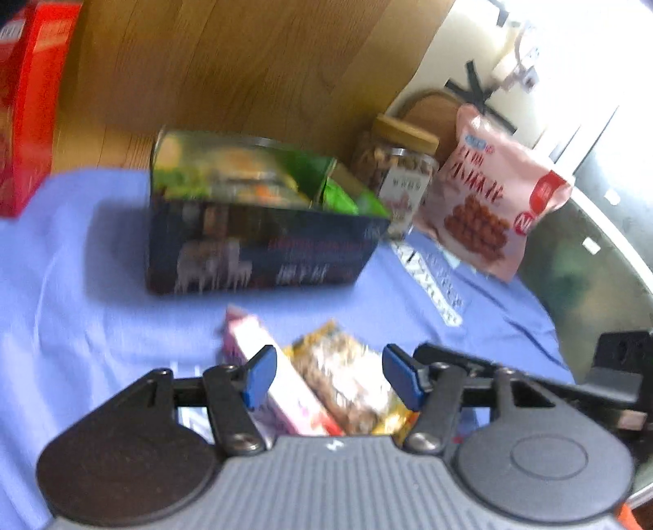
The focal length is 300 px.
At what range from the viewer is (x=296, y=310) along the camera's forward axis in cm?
24.9

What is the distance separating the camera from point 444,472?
0.164 feet

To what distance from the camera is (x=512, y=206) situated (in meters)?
0.396

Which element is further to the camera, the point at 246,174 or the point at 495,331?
the point at 495,331

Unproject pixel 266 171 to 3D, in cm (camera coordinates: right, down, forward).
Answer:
(-7.3, -11.7, 30.9)

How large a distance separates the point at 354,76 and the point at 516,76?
0.843 ft

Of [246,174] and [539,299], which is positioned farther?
[539,299]

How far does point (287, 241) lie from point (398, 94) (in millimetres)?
285

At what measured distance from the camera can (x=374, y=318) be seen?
11.09 inches

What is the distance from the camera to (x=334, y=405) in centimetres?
16.5

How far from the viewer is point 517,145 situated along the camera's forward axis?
37.6 cm

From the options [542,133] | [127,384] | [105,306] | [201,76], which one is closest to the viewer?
[127,384]

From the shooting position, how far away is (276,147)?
0.293 meters

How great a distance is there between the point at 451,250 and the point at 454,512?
470 millimetres

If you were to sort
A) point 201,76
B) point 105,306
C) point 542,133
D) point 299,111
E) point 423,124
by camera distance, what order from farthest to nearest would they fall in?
1. point 542,133
2. point 423,124
3. point 299,111
4. point 201,76
5. point 105,306

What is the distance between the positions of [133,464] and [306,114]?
38.7cm

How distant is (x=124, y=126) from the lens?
0.257 metres

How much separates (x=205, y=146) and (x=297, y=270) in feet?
0.498

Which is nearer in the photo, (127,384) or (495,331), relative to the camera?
(127,384)

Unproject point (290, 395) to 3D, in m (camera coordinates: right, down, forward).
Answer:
(-0.024, 0.065, 0.159)

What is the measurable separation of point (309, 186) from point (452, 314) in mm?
226

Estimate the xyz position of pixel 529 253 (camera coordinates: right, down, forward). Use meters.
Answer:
(0.437, -0.058, 0.573)

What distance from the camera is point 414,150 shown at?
13.15 inches
